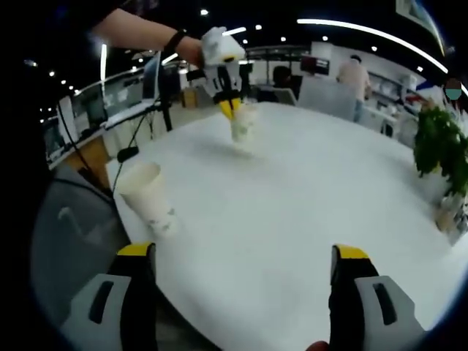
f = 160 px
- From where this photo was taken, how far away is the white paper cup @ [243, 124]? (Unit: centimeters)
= 31.8
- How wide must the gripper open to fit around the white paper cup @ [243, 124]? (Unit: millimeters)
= 54
